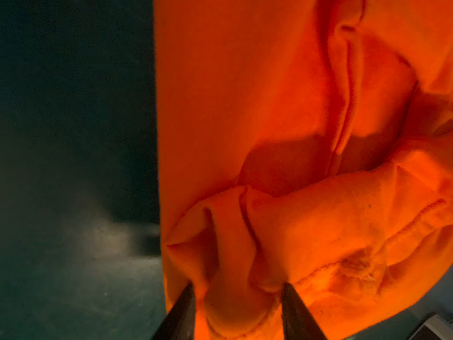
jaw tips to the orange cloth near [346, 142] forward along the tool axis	1.2 in
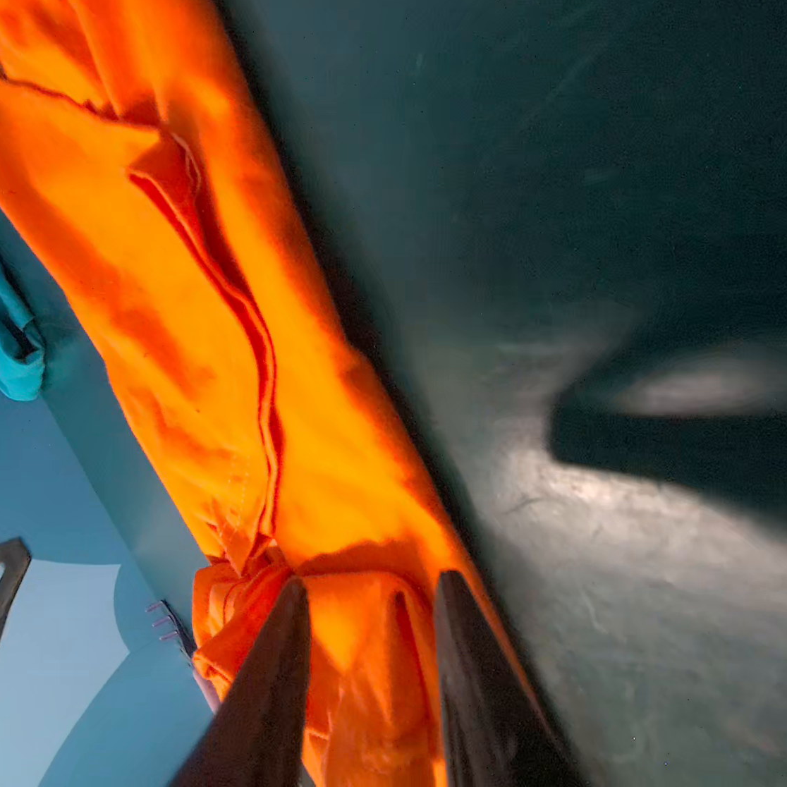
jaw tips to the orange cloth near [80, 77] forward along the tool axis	3.9 in
